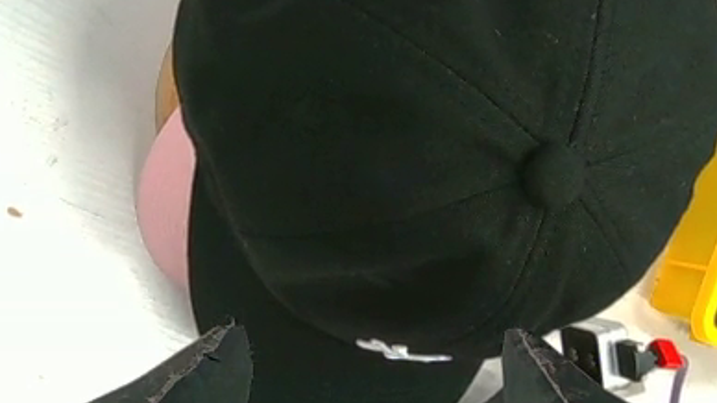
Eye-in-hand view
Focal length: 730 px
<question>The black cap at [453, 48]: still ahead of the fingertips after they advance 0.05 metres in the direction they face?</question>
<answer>yes</answer>
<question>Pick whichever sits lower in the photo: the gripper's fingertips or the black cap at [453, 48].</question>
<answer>the gripper's fingertips</answer>
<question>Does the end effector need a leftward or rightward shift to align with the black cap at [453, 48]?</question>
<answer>right</answer>
